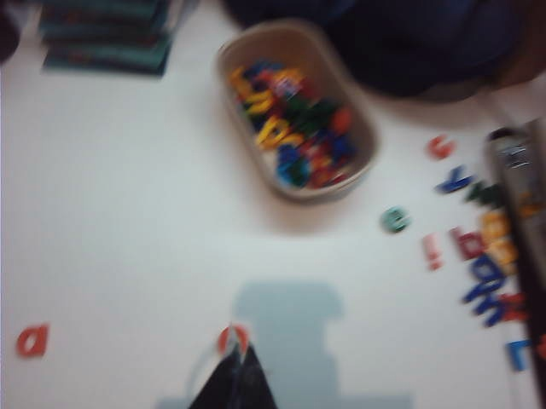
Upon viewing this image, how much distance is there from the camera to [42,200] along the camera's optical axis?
36.1cm

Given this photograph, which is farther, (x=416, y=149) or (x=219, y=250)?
(x=416, y=149)

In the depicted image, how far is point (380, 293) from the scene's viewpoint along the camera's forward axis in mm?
351

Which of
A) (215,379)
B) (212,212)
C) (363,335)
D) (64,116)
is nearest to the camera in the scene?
(215,379)

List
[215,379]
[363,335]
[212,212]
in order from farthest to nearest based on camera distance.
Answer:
[212,212]
[363,335]
[215,379]

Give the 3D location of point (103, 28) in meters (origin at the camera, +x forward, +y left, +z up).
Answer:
(0.410, 0.183, 0.184)

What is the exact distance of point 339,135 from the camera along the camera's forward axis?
15.34 inches

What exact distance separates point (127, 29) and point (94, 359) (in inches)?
12.80

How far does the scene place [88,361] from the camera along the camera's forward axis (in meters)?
0.312

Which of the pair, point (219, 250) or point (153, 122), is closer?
point (219, 250)

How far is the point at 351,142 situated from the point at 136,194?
0.214 meters

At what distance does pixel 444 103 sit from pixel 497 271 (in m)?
0.193

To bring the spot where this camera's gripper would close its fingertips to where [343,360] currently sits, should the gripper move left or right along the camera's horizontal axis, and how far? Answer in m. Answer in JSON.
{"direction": "right", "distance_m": 0.064}

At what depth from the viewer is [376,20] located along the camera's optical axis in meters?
0.364

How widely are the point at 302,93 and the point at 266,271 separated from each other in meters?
0.193

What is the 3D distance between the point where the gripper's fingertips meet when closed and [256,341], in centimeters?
24.5

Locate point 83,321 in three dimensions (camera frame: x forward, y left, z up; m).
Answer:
(0.323, 0.161, -0.098)

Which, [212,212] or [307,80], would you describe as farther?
[307,80]

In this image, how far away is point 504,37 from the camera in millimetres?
374

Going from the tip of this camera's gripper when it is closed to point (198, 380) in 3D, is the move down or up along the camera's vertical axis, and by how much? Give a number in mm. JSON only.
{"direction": "down", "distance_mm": 105}

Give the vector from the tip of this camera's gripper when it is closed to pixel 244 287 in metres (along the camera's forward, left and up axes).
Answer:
(0.248, 0.021, -0.038)

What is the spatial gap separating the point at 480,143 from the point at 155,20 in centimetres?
37.3

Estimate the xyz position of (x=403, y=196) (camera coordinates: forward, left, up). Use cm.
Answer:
(39.1, -12.7, 0.7)

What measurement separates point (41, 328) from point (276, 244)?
0.207 m

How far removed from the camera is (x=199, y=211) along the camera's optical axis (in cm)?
36.9

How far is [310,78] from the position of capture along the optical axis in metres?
0.419

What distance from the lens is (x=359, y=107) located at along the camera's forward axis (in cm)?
36.8
